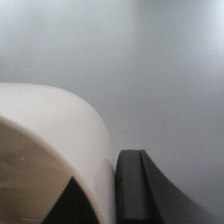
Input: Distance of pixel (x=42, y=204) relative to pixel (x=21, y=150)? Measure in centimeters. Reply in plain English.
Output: About 3.7 centimeters apart.
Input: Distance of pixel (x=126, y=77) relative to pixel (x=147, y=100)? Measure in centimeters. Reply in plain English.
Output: About 21.3 centimeters apart.
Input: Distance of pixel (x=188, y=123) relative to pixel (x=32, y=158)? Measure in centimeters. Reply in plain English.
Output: About 114.0 centimeters apart.
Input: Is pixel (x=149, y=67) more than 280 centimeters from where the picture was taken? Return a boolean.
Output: false
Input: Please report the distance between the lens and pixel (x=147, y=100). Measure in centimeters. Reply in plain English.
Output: Looks like 133.4 centimeters.
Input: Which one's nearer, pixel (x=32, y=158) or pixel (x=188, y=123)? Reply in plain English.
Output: Going with pixel (x=32, y=158).
